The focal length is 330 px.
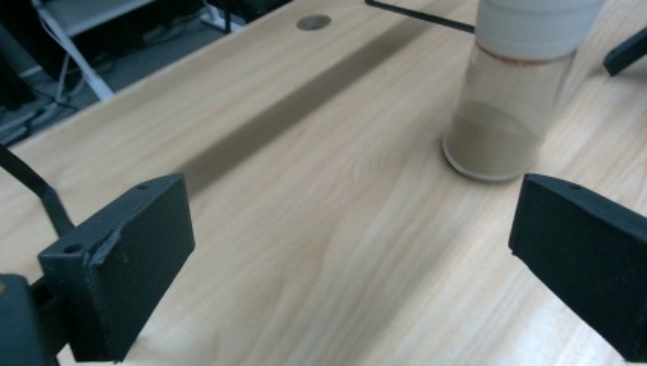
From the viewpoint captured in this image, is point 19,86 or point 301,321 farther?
point 19,86

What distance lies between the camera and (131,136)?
1.098 feet

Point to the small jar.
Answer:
(518,84)

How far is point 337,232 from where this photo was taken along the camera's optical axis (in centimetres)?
23.2

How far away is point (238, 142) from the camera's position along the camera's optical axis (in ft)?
1.004

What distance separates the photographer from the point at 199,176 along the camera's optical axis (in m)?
0.284

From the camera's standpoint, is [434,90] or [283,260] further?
[434,90]

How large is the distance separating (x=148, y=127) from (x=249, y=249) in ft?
0.649

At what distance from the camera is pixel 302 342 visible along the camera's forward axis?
18.8 cm

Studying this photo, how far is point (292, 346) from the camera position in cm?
18.7

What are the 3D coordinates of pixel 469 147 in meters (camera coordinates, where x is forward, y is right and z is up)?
(0.235, 0.104, 0.026)

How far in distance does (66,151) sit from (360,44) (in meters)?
0.337

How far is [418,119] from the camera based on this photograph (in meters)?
0.293

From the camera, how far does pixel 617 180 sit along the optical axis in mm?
222

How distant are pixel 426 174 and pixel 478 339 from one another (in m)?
0.119

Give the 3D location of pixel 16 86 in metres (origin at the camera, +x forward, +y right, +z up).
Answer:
(1.517, -1.418, 0.449)
